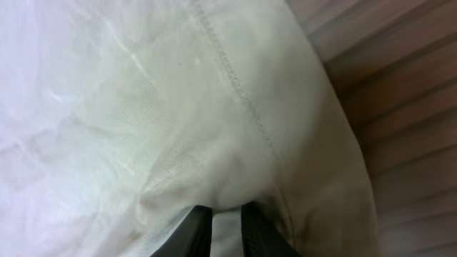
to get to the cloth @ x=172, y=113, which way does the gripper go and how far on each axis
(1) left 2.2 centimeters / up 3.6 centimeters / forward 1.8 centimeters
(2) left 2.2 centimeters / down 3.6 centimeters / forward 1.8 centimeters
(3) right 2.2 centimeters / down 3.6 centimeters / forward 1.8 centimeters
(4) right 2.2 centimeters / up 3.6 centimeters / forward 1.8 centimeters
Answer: 1
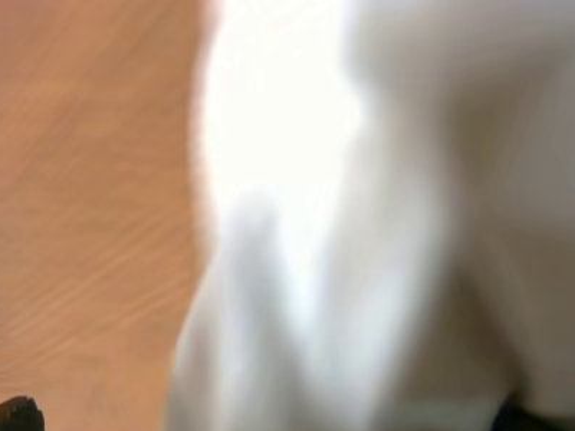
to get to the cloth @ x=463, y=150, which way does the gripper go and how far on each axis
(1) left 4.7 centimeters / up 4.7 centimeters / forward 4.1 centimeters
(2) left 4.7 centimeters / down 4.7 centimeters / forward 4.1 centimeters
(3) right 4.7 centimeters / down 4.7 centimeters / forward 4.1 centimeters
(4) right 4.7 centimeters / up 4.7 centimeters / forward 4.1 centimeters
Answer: 4
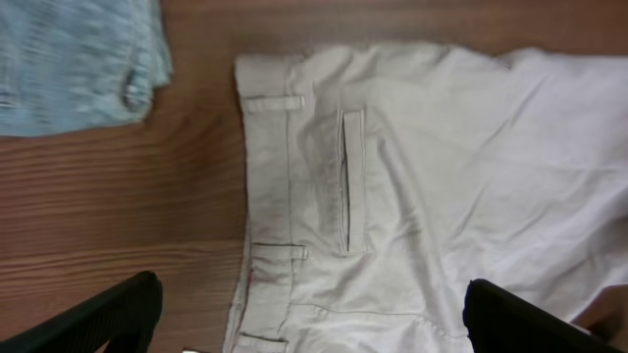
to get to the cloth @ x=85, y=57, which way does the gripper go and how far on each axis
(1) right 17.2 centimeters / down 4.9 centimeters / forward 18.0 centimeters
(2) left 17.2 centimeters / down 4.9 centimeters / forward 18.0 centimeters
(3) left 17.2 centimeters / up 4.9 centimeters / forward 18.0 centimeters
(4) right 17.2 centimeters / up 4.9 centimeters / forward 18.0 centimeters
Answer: 3
